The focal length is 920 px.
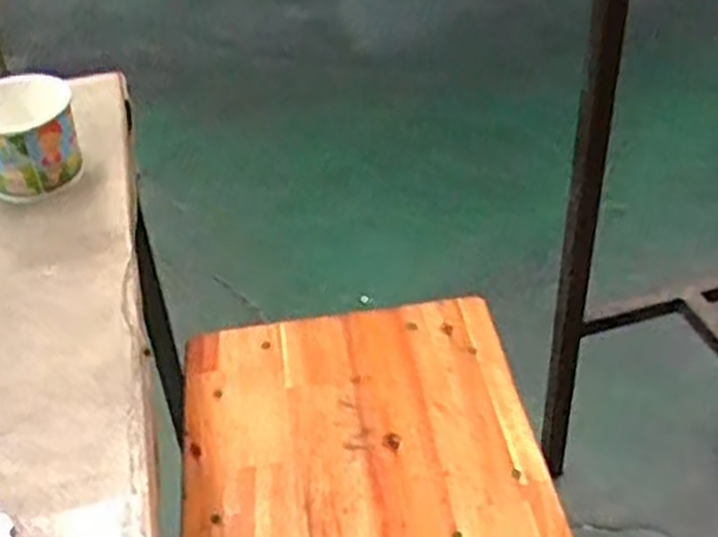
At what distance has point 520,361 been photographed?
72.87 inches

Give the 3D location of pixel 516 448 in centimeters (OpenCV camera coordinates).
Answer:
(12.7, 14.6, 74.2)

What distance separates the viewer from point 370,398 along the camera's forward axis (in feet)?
2.614

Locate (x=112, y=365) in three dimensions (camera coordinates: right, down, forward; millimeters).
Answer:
(-166, 65, 617)

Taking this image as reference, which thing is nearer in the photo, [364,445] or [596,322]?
[364,445]

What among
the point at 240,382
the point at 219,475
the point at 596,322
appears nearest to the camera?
the point at 219,475

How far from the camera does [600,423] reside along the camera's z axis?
1.532 m

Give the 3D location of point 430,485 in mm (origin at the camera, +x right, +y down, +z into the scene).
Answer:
(57, 172, 726)

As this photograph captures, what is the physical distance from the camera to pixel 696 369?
1.439 metres

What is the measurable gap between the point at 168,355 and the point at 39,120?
1.398 feet

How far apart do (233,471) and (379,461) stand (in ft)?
0.391

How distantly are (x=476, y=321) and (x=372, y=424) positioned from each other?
0.516 ft

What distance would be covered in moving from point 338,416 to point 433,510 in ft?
0.409

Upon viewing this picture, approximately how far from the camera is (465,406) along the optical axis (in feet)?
2.589

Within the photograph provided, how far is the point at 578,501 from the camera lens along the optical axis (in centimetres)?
140.2

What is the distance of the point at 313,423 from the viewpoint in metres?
0.785

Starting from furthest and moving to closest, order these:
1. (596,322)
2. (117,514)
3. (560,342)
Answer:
(596,322), (560,342), (117,514)

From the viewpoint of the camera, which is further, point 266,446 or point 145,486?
point 266,446

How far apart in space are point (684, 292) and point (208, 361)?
2.607ft

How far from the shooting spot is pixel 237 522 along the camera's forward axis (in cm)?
70.7

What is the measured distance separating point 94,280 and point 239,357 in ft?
0.635

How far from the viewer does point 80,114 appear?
822 millimetres

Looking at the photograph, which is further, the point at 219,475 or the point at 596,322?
the point at 596,322
